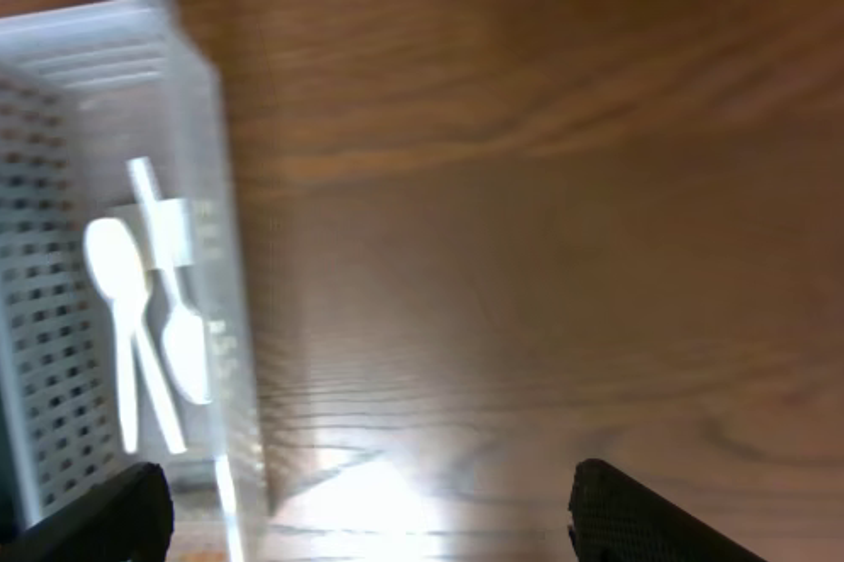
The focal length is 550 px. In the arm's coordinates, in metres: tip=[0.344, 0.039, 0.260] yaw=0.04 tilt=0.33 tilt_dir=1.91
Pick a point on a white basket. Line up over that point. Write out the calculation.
White basket: at (80, 84)
Going straight down, the gripper lands at: (403, 311)
Gap right in the image ≈ -0.209 m
Gap up in the image ≈ 0.145 m
Image right, in the arm's axes = (cos(yaw), sin(yaw)) = (cos(0.04), sin(0.04)) = (0.999, 0.040)
Image up, in the arm's axes = (-sin(yaw), cos(yaw)) = (-0.040, 0.999)
Move = gap right · image right + gap up · image up = -0.209 · (0.999, 0.040) + 0.145 · (-0.040, 0.999) = (-0.215, 0.136) m
Goal = tip + move = (0.344, 0.039) + (-0.215, 0.136) = (0.129, 0.175) m
Length of the move = √((-0.215)² + 0.136²) = 0.254 m
Lined up before the move (within 0.02 m)? 0.254 ≥ 0.02, so no
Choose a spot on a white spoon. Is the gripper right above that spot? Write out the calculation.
White spoon: at (114, 262)
Going straight down, the gripper lands at: (403, 311)
Gap right in the image ≈ -0.188 m
Gap up in the image ≈ 0.031 m
Image right, in the arm's axes = (cos(yaw), sin(yaw)) = (cos(0.04), sin(0.04)) = (0.999, 0.040)
Image up, in the arm's axes = (-sin(yaw), cos(yaw)) = (-0.040, 0.999)
Move = gap right · image right + gap up · image up = -0.188 · (0.999, 0.040) + 0.031 · (-0.040, 0.999) = (-0.189, 0.023) m
Goal = tip + move = (0.344, 0.039) + (-0.189, 0.023) = (0.155, 0.062) m
Length of the move = √((-0.189)² + 0.023²) = 0.190 m
Lined up (within 0.02 m)? 0.190 ≥ 0.02, so no
